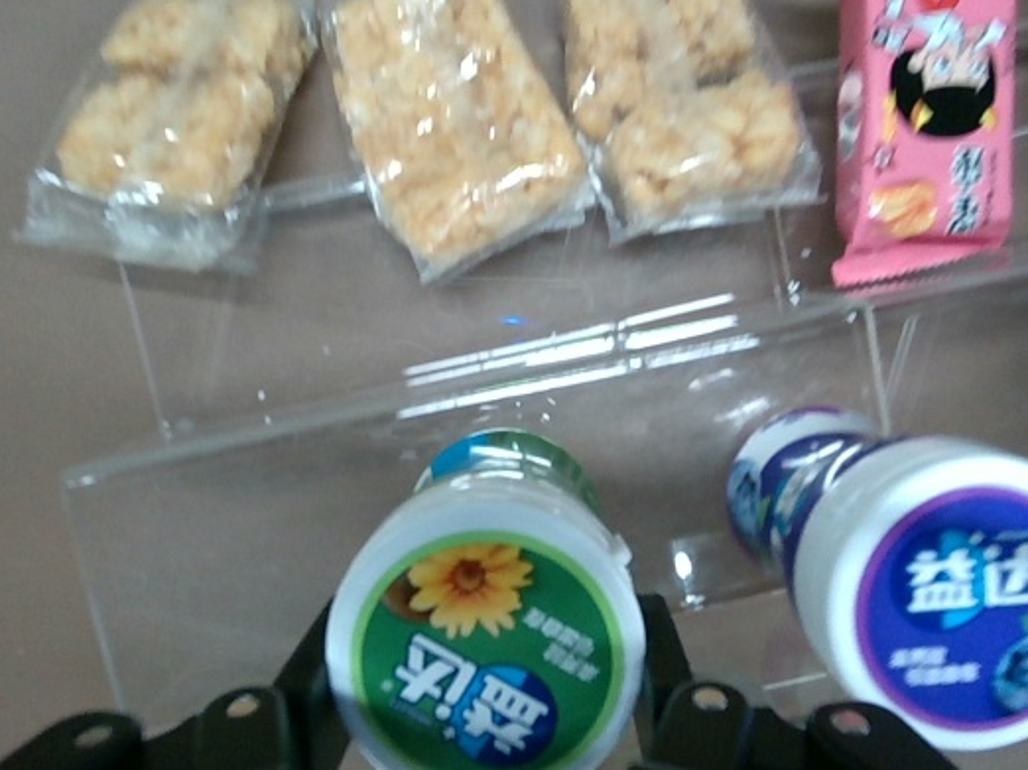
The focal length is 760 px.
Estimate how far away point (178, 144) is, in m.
0.247
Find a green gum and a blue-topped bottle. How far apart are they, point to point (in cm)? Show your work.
Green gum: pixel (485, 644), depth ≈ 12.6 cm
Blue-topped bottle: pixel (958, 587), depth ≈ 13.3 cm
Gap in the image plane ≈ 8.3 cm
Depth gap = 13.3 − 12.6 = 0.7 cm
Total distance = √(gap in the image plane² + depth gap²) = √(8.3² + 0.7²) = 8.3 cm
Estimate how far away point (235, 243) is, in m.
0.262
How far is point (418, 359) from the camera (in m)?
0.299
